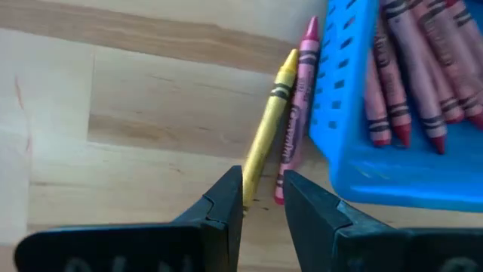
If this photo were flipped horizontally, which side would the blue basket at <340, 112> be on, left or right?
=> left
If you cut the photo in half but wanted to keep the part of the blue basket at <340, 112>, which half would you throw away, right or left?
=> left
